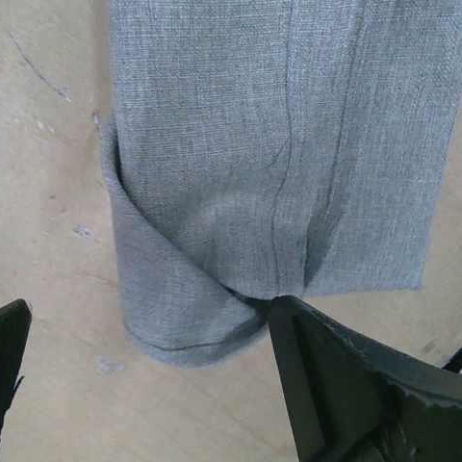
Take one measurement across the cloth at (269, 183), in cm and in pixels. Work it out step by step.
Real size ≈ 14.9 cm
Edge pixels: (106, 183), (440, 183)
Size in pixels = 440 − 106 = 334 px
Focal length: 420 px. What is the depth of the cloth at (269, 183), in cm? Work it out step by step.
Depth = focal length × real size / size in pixels = 420 × 14.9 / 334 = 18.7 cm
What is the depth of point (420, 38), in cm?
16.3
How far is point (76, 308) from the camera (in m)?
0.22
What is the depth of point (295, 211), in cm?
18.7
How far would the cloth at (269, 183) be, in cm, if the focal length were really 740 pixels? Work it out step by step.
Depth = focal length × real size / size in pixels = 740 × 14.9 / 334 = 33.0 cm
